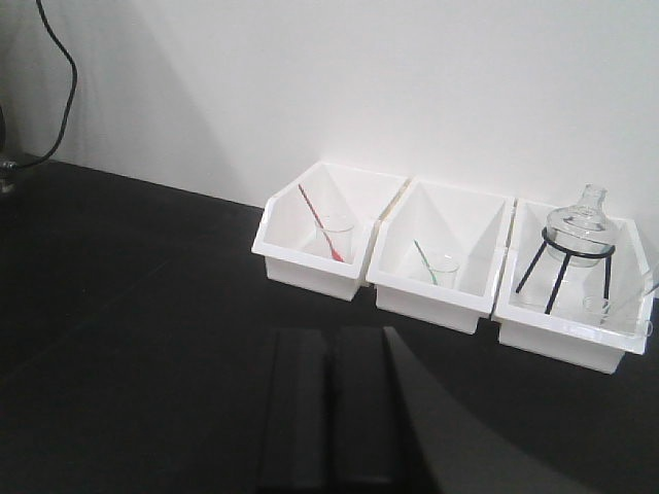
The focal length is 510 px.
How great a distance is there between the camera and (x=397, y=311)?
66.2 cm

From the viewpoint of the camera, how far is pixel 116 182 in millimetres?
979

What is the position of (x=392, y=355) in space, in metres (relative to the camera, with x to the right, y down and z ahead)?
(0.012, 0.025, 0.103)

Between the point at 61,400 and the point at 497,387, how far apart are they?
17.62 inches

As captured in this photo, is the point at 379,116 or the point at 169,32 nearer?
the point at 379,116

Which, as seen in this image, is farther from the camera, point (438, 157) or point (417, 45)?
point (438, 157)

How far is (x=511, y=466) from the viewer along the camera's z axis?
0.244ft

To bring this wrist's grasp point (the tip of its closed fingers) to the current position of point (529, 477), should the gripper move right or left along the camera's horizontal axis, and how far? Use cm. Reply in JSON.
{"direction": "right", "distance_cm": 2.8}

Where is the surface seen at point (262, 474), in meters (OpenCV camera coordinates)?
(-0.010, 0.034, 0.072)

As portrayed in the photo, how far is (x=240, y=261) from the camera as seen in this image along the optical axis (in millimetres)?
754

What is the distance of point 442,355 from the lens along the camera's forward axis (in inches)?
23.54

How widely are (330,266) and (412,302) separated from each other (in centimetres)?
11.3

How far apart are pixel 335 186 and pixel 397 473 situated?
0.766 metres

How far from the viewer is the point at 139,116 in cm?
93.4

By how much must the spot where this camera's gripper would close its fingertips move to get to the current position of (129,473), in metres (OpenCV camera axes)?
(-0.170, 0.176, 0.315)

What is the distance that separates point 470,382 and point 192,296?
0.359m

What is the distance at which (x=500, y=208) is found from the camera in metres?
0.757

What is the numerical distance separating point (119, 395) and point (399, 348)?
1.593 feet

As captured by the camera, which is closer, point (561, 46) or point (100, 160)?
point (561, 46)

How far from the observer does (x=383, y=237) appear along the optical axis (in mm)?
638

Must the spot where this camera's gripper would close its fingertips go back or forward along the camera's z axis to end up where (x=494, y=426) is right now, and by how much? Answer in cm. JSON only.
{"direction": "forward", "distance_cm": 38.9}

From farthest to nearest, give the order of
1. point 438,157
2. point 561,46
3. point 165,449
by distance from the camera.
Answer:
point 438,157, point 561,46, point 165,449

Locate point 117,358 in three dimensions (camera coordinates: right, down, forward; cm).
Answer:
(-23.1, 13.9, 55.8)

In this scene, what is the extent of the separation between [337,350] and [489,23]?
664 mm

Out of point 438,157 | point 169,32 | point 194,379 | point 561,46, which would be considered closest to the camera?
point 194,379

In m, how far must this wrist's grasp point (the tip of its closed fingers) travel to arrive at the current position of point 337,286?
0.557

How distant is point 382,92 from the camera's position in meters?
0.757
